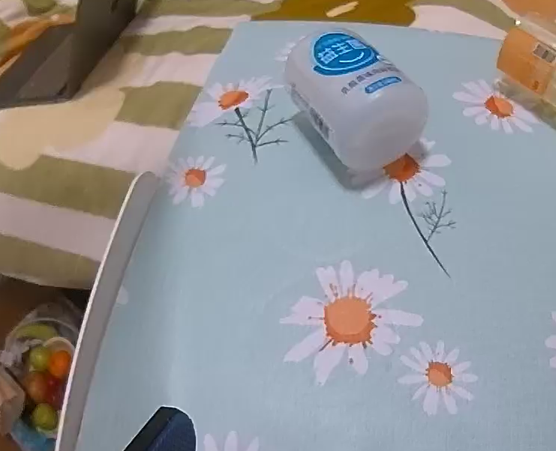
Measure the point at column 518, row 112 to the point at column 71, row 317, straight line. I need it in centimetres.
86.4cm

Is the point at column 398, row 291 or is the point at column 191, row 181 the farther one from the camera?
The point at column 191, row 181

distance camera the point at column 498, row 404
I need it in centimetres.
18.7cm

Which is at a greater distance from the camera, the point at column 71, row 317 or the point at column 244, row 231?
The point at column 71, row 317

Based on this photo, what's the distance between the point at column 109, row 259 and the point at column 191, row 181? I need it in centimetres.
8.5cm

